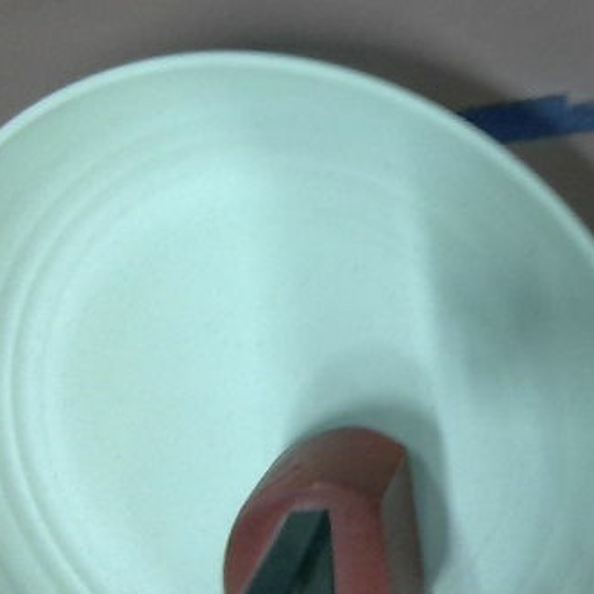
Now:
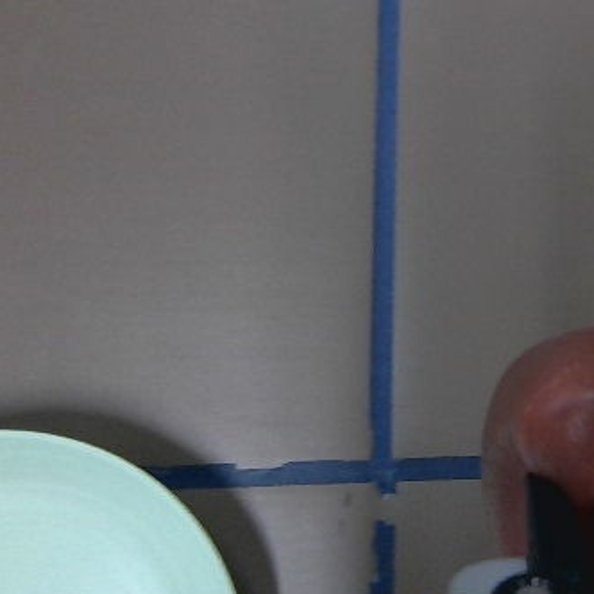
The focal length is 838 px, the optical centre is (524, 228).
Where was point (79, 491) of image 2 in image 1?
[326, 158]
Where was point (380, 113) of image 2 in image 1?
out of view
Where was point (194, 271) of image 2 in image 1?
out of view
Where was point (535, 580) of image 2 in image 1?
on the gripper
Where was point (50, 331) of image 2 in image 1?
out of view
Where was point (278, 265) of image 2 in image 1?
out of view
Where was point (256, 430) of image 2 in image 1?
out of view
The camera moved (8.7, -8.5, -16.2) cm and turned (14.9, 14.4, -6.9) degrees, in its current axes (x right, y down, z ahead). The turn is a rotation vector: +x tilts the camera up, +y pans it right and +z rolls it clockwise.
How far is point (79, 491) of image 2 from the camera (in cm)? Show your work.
Same point in image 1: (326, 158)
Lens distortion: small
With the camera's turn undone = (326, 158) rotated by (-14.9, -14.4, 6.9) degrees = (78, 342)
Disparity in y = 342 - 491 = -149 px
Pixels from centre = 342 - 228 = 114 px
Depth = (focal length × move down - pixels from centre × move ahead) / disparity = (838 × (-8.5) - 114 × (-16.2)) / (-149) = (-7123 - (-1846.8)) / (-149) = -5276.2 / (-149) = 35.4 cm
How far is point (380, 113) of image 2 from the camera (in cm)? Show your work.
Same point in image 1: out of view, so can't triangulate
Depth ≈ 38.2 cm
